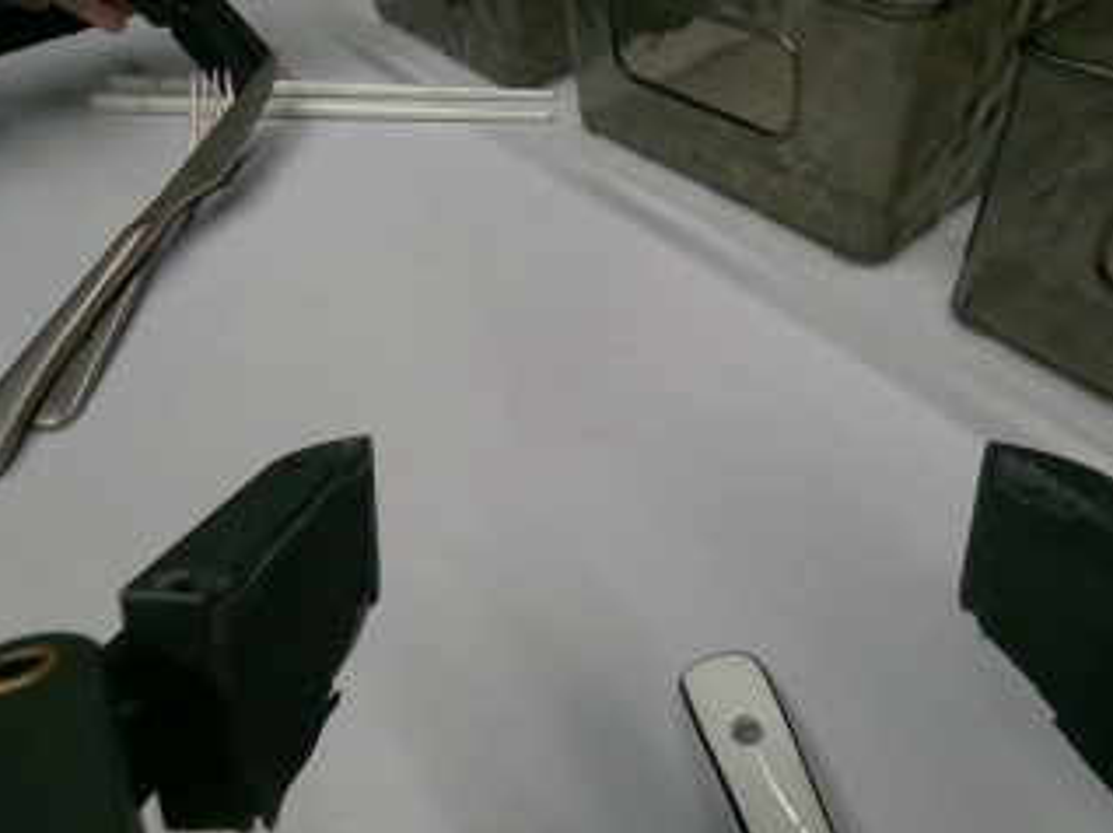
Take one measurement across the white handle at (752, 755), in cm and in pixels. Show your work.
True span ≈ 1.5 cm
Endpoints: (720, 770), (793, 737)
Span in the image = sqrt((793 - 720)^2 + (770 - 737)^2) = 80 px
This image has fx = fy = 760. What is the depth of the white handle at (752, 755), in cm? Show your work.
Depth = focal length * true span / span in the image = 760 * 1.5 / 80 = 14.2 cm
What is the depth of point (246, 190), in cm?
31.7
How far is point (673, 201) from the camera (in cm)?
27.4
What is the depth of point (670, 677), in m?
0.158
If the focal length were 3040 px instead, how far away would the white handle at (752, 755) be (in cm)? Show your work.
Depth = focal length * true span / span in the image = 3040 * 1.5 / 80 = 57.0 cm
